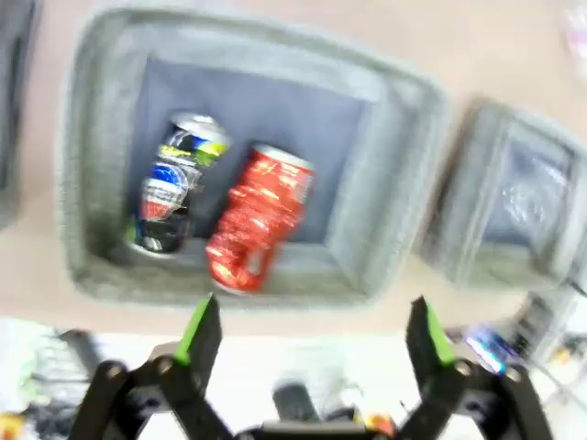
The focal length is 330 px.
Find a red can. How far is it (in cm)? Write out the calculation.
Pixel: (252, 221)
Edge pixels: (218, 286), (294, 156)
Apparent size = √((294 - 218)² + (286 - 156)²) = 151 px
True size ≈ 12.9 cm
Depth = focal length · true size / apparent size = 330 · 12.9 / 151 = 28.2 cm
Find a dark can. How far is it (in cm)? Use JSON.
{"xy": [175, 192], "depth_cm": 24.5}
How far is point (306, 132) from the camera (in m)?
0.295
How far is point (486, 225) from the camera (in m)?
0.413
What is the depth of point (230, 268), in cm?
27.9
